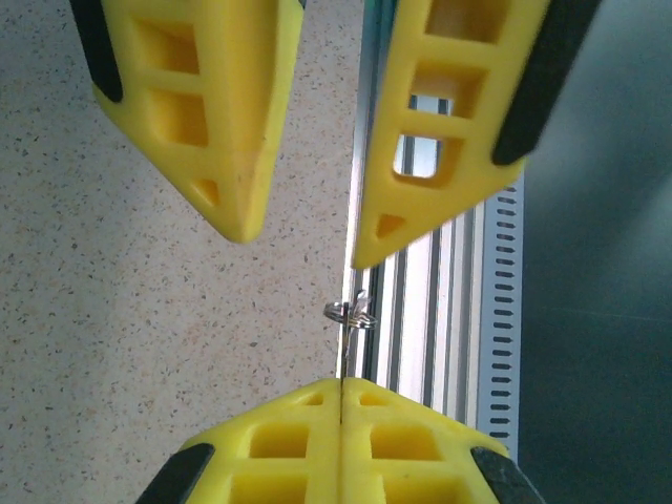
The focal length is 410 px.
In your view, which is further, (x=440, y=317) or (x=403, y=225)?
(x=440, y=317)

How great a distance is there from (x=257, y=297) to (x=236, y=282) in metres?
0.019

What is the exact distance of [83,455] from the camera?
0.258 metres

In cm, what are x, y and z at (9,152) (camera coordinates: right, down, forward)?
(-21.8, -6.6, 27.0)

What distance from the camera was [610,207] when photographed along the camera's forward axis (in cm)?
39.5

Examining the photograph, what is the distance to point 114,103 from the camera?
73 mm

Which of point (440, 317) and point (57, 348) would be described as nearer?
point (57, 348)

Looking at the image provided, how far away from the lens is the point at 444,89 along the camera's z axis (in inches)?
2.73

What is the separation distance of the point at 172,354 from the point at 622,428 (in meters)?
0.391

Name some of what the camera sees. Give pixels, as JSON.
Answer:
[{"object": "key", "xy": [352, 312]}]

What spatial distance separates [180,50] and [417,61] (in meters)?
0.042

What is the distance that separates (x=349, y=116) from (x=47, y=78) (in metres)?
0.219

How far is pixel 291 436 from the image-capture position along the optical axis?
0.233 ft

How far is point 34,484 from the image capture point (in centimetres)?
25.0

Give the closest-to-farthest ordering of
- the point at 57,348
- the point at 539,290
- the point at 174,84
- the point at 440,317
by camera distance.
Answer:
the point at 174,84 < the point at 57,348 < the point at 440,317 < the point at 539,290

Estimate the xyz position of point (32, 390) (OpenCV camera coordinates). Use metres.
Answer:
(-0.193, 0.088, 0.256)

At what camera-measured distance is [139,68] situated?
68 millimetres

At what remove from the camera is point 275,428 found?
0.071 meters
